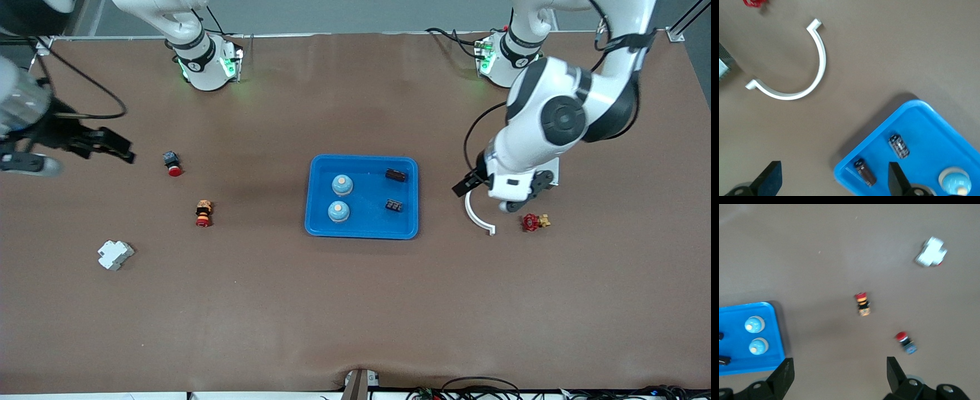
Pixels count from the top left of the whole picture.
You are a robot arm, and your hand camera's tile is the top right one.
Q: The spot at x=940, y=45: more than 70 centimetres from the lens or not? (Y/N)
A: N.
Q: If I'm looking through this camera, how far away is the spot at x=883, y=23?
A: The range from the camera to the spot at x=883, y=23 is 34.1 centimetres.
Q: How far off is the spot at x=802, y=190 from whoever took this picture?
A: The camera is separated from the spot at x=802, y=190 by 46.4 centimetres.
Q: Looking at this photo, what's the depth of the spot at x=766, y=72?
A: From the lens, the spot at x=766, y=72 is about 37.8 centimetres away.
Q: How far away from the viewer does the spot at x=782, y=118 sit?
A: The distance between the lens and the spot at x=782, y=118 is 40.6 centimetres.
Q: Camera distance of the spot at x=958, y=68?
A: The distance between the camera and the spot at x=958, y=68 comes out to 35.8 centimetres.
Q: Estimate the distance between the camera and the spot at x=914, y=145.
A: In this image, the depth of the spot at x=914, y=145 is roughly 40.9 centimetres.
